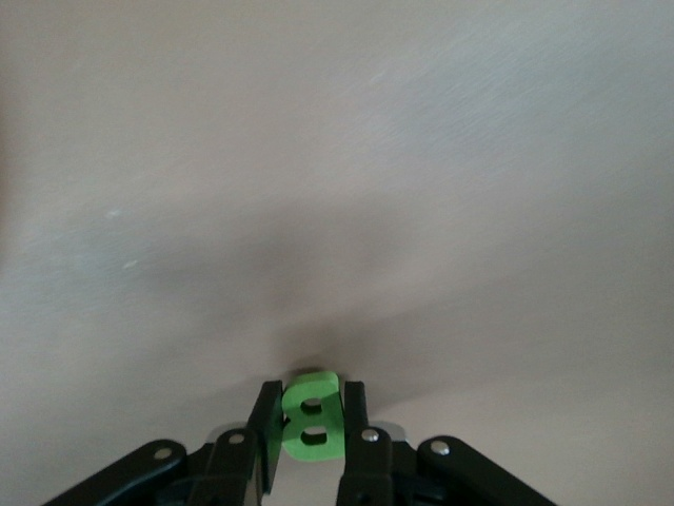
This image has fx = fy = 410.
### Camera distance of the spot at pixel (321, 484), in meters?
0.181 meters

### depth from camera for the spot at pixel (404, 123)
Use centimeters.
15.7 centimeters

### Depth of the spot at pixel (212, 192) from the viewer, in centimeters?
15.9 centimeters

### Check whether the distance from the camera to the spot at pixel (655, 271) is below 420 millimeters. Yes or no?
yes

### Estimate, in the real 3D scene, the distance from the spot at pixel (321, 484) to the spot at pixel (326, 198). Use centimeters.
12.6 centimeters

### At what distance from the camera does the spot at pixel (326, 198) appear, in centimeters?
16.1 centimeters

